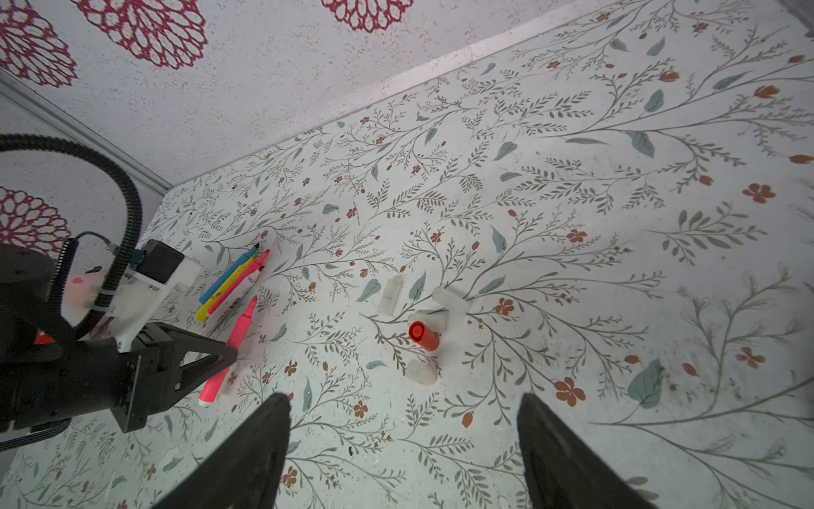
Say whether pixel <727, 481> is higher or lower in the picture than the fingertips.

Lower

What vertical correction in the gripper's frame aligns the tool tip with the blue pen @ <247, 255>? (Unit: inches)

Down: 4.9 in

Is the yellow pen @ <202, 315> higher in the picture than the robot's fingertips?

Yes

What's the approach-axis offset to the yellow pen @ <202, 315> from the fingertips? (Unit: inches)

Roughly 10.8 in

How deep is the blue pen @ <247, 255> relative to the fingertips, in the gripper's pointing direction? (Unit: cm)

Roughly 33.4 cm

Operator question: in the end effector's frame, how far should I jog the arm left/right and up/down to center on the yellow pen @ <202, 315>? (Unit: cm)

Left: 29.6 cm, down: 18.6 cm

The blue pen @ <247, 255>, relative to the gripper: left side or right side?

Left

